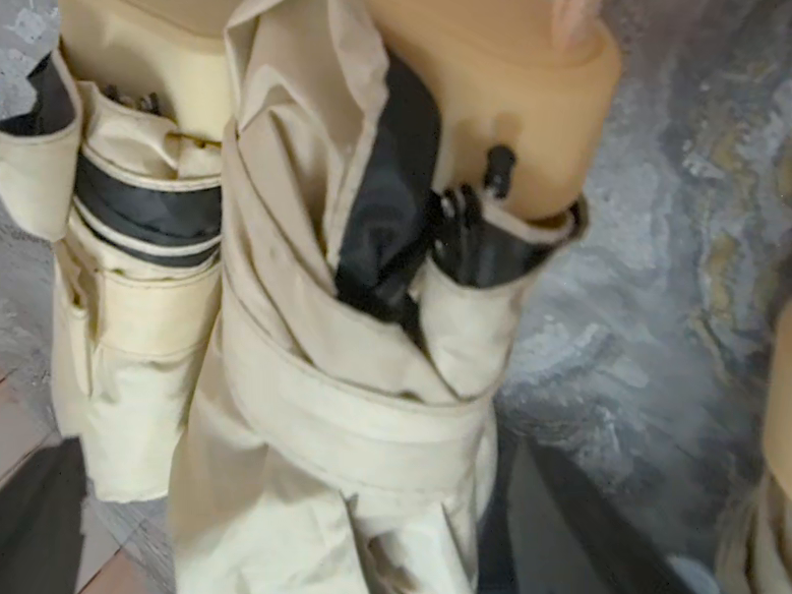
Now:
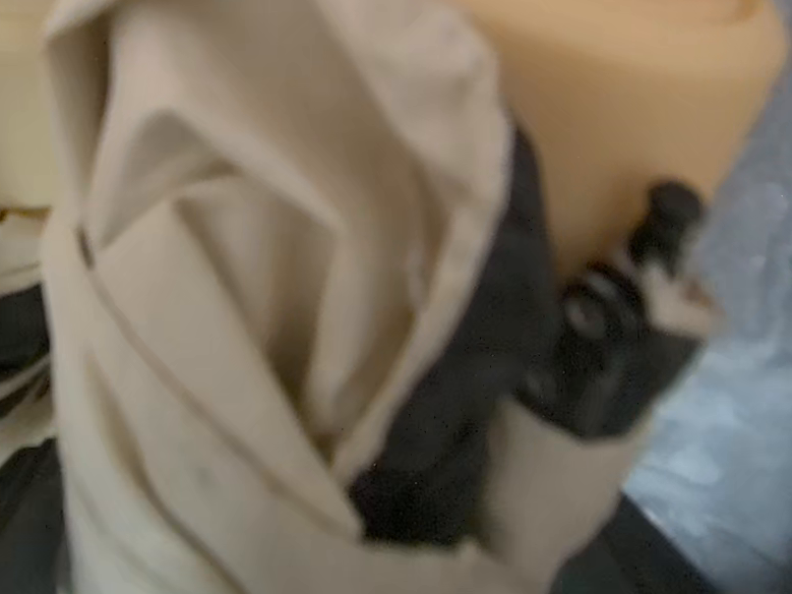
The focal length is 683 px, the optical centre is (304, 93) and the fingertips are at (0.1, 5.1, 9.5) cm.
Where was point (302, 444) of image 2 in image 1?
[308, 249]
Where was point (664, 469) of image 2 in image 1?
[610, 373]
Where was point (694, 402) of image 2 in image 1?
[621, 320]
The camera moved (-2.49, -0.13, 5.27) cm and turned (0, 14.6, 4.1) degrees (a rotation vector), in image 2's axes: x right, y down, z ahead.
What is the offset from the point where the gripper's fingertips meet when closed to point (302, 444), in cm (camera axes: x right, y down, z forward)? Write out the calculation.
Same point in image 1: (308, 249)
Lens distortion: small
Without the rotation = (308, 249) rotated by (0, -14.6, -4.1) degrees = (142, 259)
Disparity in y = 259 - 444 = -185 px
Pixels from centre = 259 - 93 = 166 px
Depth = (focal length * move down - pixels from centre * move ahead) / disparity = (683 * (-0.13) - 166 * 5.27) / (-185) = (-88.79 - 874.82) / (-185) = -963.61 / (-185) = 5.2 cm
Right of the camera ≈ 0.0 cm
Down from the camera ≈ 2.5 cm
Offset = (right, down, depth) - fingertips = (0.0, 2.5, 5.2) - (0.1, 5.1, 9.5) = (-0.1, -2.6, -4.3) cm
Would the fingertips close on that exact spot? no
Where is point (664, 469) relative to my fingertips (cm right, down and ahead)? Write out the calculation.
Same point in image 1: (610, 373)
Lens distortion: small
Without the rotation = (610, 373) rotated by (0, -14.6, -4.1) degrees = (436, 336)
Disparity in x = 436 - 664 = -228 px
Pixels from centre = 436 - 304 = 132 px
Depth = (focal length * move right - pixels from centre * move ahead) / disparity = (683 * (-2.49) - 132 * 5.27) / (-228) = (-1700.67 - 695.64) / (-228) = -2396.31 / (-228) = 10.5 cm
Right of the camera ≈ 5.6 cm
Down from the camera ≈ 5.4 cm
Offset = (right, down, depth) - fingertips = (5.6, 5.4, 10.5) - (0.1, 5.1, 9.5) = (5.5, 0.3, 1.0) cm
Would the fingertips close on that exact spot? no
